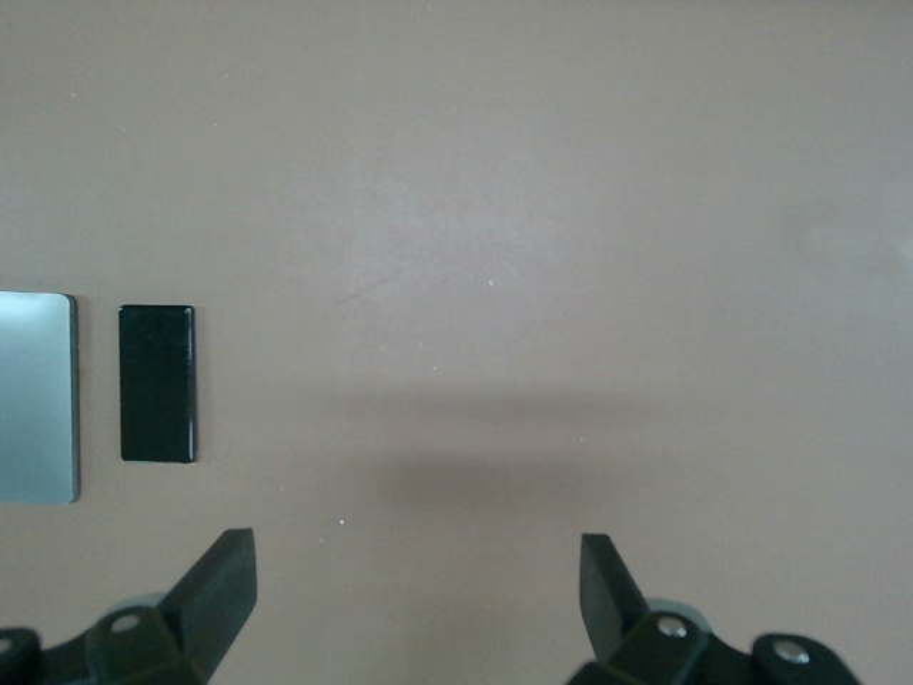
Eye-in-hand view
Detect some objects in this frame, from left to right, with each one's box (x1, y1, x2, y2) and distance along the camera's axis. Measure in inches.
silver tablet: [0, 291, 78, 504], 21.3 in
black smartphone: [120, 305, 197, 462], 21.2 in

